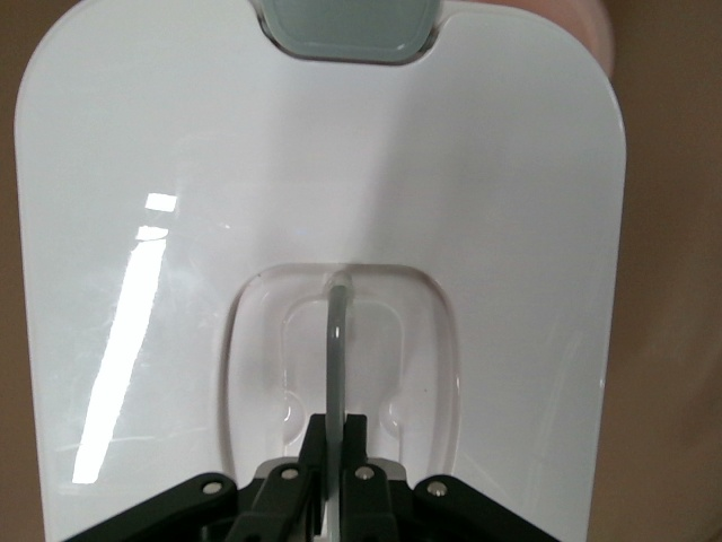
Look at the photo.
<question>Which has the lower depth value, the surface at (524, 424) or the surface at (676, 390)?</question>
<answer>surface at (524, 424)</answer>
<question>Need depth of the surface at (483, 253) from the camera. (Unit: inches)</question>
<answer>7.3</answer>
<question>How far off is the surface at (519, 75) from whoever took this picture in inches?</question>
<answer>6.9</answer>
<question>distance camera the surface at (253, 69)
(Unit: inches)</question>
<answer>6.5</answer>
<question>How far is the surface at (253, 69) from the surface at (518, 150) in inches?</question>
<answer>4.3</answer>
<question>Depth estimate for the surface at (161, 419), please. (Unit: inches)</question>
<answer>7.2</answer>
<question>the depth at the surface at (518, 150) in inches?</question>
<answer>7.1</answer>
